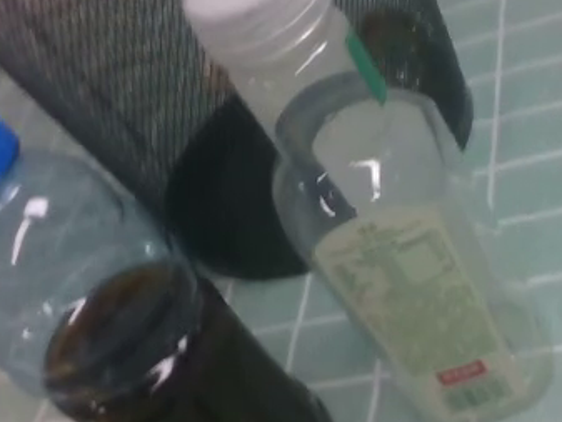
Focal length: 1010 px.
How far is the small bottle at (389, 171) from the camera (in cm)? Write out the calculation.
True span ~ 6.3 cm
Edges: (282, 224), (455, 140)
Span in pixels = sqrt((455 - 282)**2 + (224 - 140)**2) = 192 px
Depth = focal length * true span / span in pixels = 1010 * 6.3 / 192 = 33.1 cm
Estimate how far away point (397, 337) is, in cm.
35.8
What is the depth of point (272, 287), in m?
0.52
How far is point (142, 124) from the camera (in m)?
0.49
